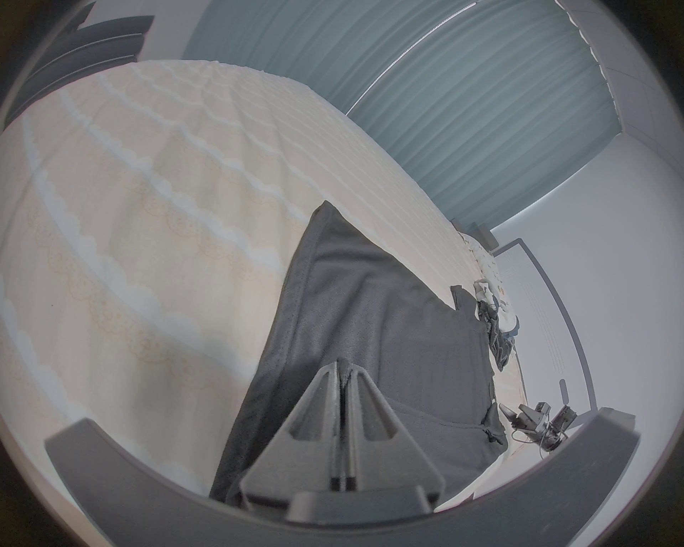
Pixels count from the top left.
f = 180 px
Operator: Between point 501,287 and point 465,265, how far is it (inches)?
Robot: 18.4 inches
Operator: Tell me the distance from the camera to point 467,164. Measure in inches.
Robot: 47.3 inches
Operator: distance camera point 465,265
Measure in inches.
Robot: 32.1 inches
Operator: At what distance from the camera does point 399,357 appear (inches)?
Robot: 7.2 inches
Operator: Depth estimate for point 311,115, please. Measure in inches.
Robot: 17.3 inches
Operator: Could you check if point 501,287 is closer to the camera than 20 inches? (Y/N)
Robot: N
